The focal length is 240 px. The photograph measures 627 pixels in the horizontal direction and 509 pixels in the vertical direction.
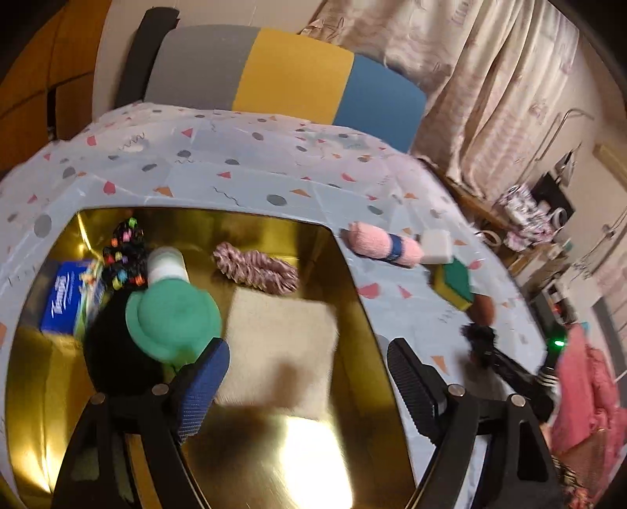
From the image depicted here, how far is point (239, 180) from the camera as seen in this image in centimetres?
35.5

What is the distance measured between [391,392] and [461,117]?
1229 mm

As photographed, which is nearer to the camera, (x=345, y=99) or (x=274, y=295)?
(x=274, y=295)

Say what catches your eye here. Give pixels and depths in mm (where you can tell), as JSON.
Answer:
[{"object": "green plush hat", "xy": [172, 320], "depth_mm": 143}, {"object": "beige mesh cloth", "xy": [282, 343]}, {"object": "blue tissue pack", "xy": [64, 298]}, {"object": "striped scrunchie", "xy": [255, 268], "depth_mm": 219}, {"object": "gold box", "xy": [374, 375], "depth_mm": 164}]

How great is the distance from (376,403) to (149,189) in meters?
0.361

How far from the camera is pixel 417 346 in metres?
0.258

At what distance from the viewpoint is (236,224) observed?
0.226 m

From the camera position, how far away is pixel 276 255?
0.262 m

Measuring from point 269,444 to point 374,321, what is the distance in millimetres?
171

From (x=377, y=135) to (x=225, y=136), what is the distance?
0.668 m

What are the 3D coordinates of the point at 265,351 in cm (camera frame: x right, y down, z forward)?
(-3.1, 5.7, 16.6)

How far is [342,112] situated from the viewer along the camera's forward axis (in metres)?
0.764

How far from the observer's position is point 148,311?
5.41 inches

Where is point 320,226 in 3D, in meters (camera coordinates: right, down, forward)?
(0.013, -0.049, 0.243)

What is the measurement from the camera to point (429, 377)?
0.257 ft

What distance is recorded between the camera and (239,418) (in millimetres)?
148

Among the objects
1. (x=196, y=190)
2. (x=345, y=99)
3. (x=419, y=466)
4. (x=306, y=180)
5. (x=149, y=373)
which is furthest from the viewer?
(x=345, y=99)
